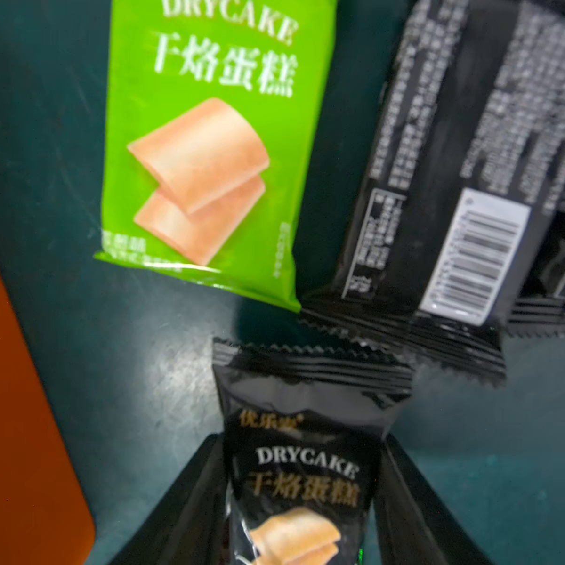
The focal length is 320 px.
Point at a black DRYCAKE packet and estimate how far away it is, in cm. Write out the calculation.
Position in the image: (500, 69)
Endpoints: (377, 131), (558, 200)
Apparent size = √((558 − 377)² + (200 − 131)²) = 194 px
Physical size ≈ 4.0 cm
Depth = focal length × physical size / apparent size = 320 × 4.0 / 194 = 6.6 cm
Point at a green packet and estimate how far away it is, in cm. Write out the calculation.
Position in the image: (217, 67)
Endpoints: (105, 142), (309, 155)
Apparent size = √((309 − 105)² + (155 − 142)²) = 204 px
Physical size ≈ 4.4 cm
Depth = focal length × physical size / apparent size = 320 × 4.4 / 204 = 6.9 cm
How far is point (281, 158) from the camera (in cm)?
6.8
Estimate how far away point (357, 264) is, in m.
0.073
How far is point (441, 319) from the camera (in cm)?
7.4
